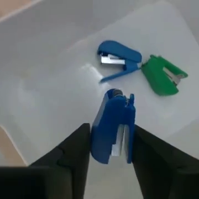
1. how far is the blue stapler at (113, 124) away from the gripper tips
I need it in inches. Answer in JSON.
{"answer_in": 0.7}
